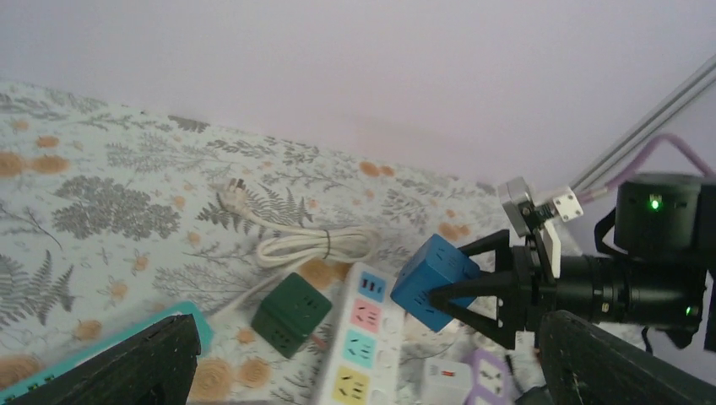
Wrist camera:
<question>is pixel (608,101) further away than 20 in from cam</question>
<answer>yes</answer>
<question>Given 40 in, is pixel (429,159) nearer the camera than that?</question>
<answer>yes</answer>
<question>Tell me the depth offset from pixel (91,27) to pixel (268,134).</question>
<answer>6.7 in</answer>
<question>How far away from the viewer does pixel (475,110) sit?</question>
<answer>26.1 in</answer>
